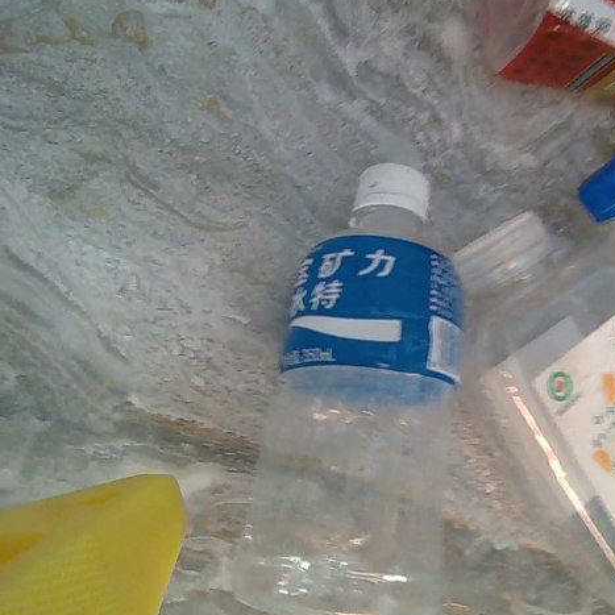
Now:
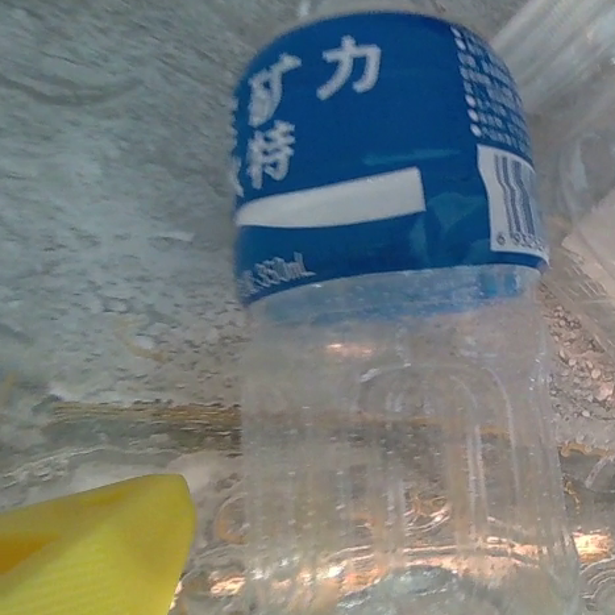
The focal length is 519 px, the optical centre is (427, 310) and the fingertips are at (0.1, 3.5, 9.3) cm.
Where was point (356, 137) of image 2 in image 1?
[373, 298]
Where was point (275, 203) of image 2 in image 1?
[321, 319]
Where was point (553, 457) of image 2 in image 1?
[439, 520]
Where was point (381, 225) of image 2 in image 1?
[375, 344]
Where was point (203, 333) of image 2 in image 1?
[236, 383]
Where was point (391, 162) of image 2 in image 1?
[388, 314]
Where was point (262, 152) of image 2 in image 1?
[322, 292]
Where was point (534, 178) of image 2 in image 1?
[461, 335]
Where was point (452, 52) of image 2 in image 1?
[429, 266]
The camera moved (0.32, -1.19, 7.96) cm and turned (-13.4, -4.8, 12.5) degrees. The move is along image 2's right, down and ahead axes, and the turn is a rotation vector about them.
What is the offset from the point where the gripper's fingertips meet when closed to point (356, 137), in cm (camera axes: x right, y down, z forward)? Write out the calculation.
In image 1: (373, 298)
Lens distortion: small
Corrected for the turn = (373, 298) rotated by (13.4, 4.8, -12.5) degrees = (401, 183)
Parallax in y = 183 − 137 = 46 px
Pixels from centre = 183 − 310 = -127 px
Depth = (focal length × move down − pixels from centre × move ahead) / parallax = (519 × (-1.19) − (-127) × 7.96) / 46 = (-617.61 − (-1010.92)) / 46 = 393.31 / 46 = 8.6 cm
Right of the camera = (x − centre x) × depth / focal length = (356 − 427) × 8.6 / 519 = -1.2 cm
Down from the camera = (y − centre y) × depth / focal length = (137 − 310) × 8.6 / 519 = -2.9 cm
Offset = (right, down, depth) − fingertips = (-1.2, -2.9, 8.6) − (0.1, 3.5, 9.3) = (-1.3, -6.4, -0.7) cm
Is that point where the fingertips would close? no
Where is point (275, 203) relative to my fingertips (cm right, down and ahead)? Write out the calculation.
In image 1: (321, 319)
Lens distortion: small
Corrected for the turn = (321, 319) rotated by (13.4, 4.8, -12.5) degrees = (355, 216)
Parallax in x = 355 − 275 = 80 px
Pixels from centre = 355 − 427 = -72 px
Depth = (focal length × move right − pixels from centre × move ahead) / parallax = (519 × 0.32 − (-72) × 7.96) / 80 = (166.08 − (-573.12)) / 80 = 739.2 / 80 = 9.2 cm
Right of the camera = (x − centre x) × depth / focal length = (275 − 427) × 9.2 / 519 = -2.7 cm
Down from the camera = (y − centre y) × depth / focal length = (203 − 310) × 9.2 / 519 = -1.9 cm
Offset = (right, down, depth) − fingertips = (-2.7, -1.9, 9.2) − (0.1, 3.5, 9.3) = (-2.8, -5.4, -0.1) cm
Is that point where the fingertips would close? no
